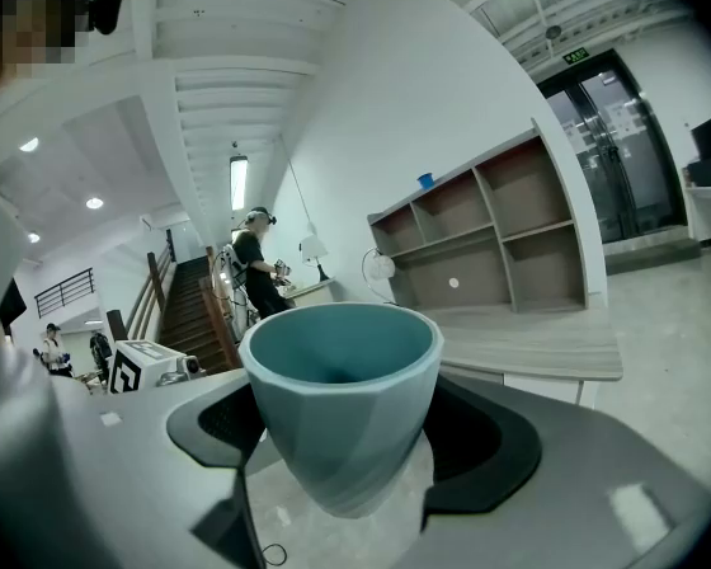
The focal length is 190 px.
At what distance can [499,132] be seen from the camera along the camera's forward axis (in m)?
0.51

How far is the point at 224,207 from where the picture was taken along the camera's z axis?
2728mm

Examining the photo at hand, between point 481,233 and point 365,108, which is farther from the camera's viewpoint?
point 365,108

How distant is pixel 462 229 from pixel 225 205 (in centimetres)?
344.2

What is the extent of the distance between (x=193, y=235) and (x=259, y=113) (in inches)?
164.93

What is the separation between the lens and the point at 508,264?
0.58m

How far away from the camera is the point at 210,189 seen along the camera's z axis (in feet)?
7.13

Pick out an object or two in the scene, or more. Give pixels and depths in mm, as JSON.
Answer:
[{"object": "cup", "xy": [342, 398], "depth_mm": 56}]

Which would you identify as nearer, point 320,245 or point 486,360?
point 486,360

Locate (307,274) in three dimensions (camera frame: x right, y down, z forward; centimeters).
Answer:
(-61.5, -12.3, 243.4)

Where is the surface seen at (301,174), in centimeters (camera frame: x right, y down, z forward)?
(-54.5, -112.3, 175.9)

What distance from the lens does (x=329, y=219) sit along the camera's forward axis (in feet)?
5.37

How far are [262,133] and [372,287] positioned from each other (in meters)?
2.12

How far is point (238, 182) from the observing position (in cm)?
189.9

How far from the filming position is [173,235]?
147.68 inches

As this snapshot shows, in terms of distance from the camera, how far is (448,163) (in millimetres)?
719

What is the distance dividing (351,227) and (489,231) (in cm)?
98.1
